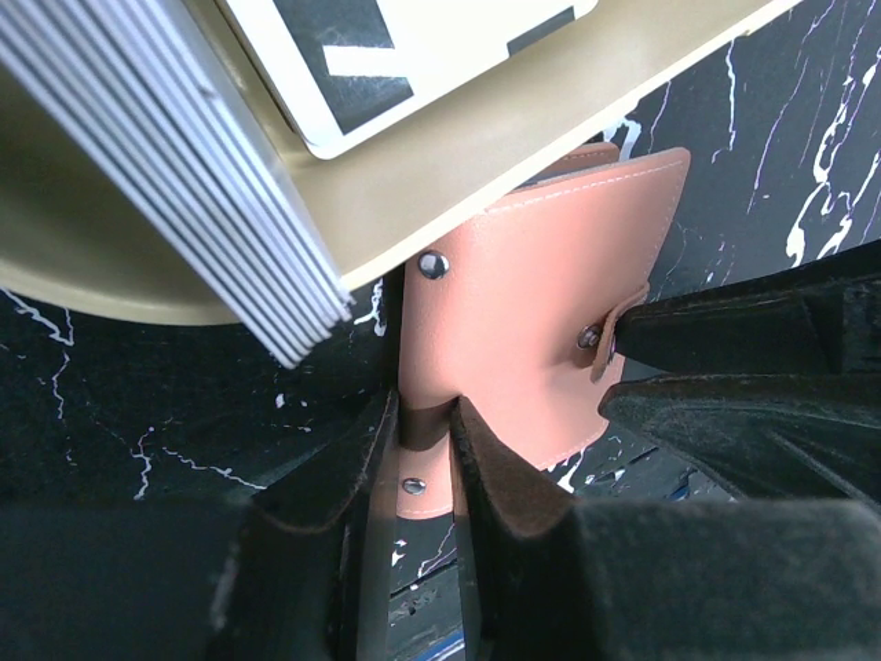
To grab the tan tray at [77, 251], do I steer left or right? Confirmed: left.
